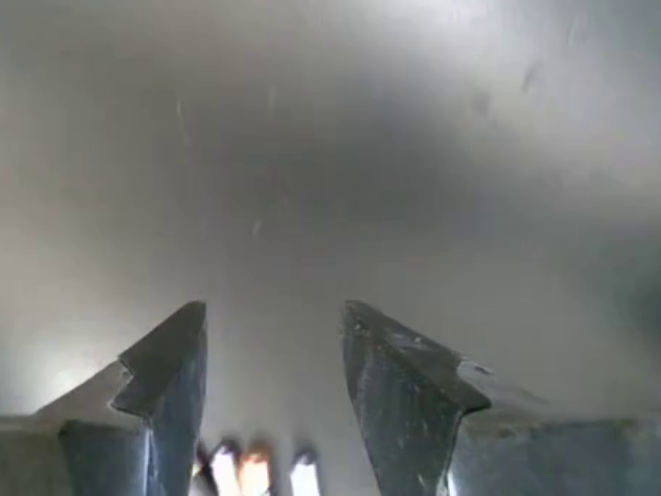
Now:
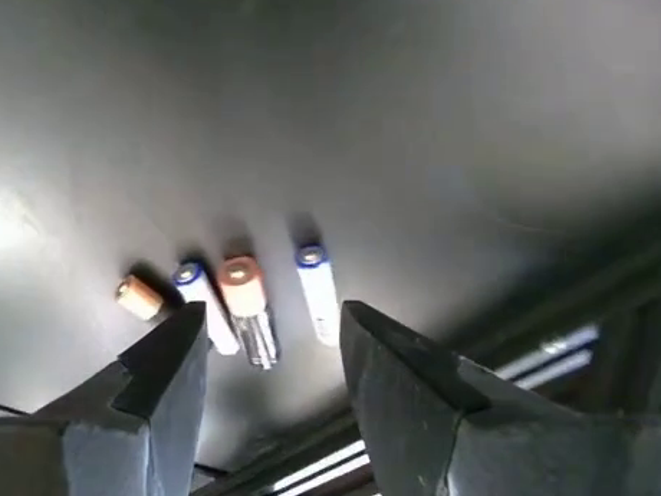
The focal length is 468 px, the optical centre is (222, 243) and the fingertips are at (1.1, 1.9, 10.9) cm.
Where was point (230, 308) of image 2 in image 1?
[244, 483]
